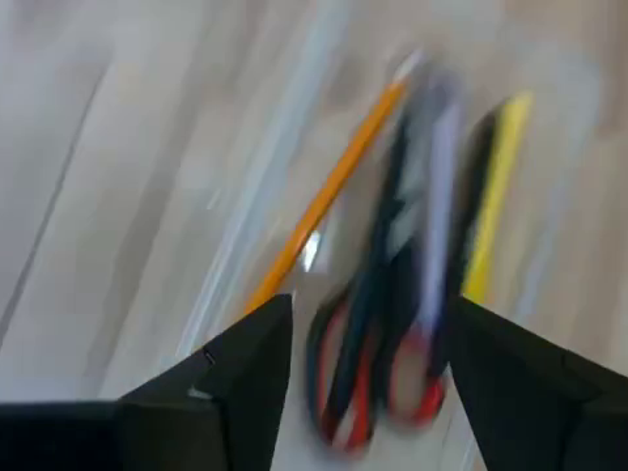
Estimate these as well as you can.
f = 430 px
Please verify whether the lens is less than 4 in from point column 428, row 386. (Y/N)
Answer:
N
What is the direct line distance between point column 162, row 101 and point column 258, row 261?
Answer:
~3.5 in
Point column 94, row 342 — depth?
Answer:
~7.5 in
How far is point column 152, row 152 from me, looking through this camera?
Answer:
~8.0 in
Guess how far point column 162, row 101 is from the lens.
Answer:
~8.1 in
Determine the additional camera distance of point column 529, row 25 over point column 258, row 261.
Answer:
~1.5 in
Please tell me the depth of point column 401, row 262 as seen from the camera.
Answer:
~8.0 in
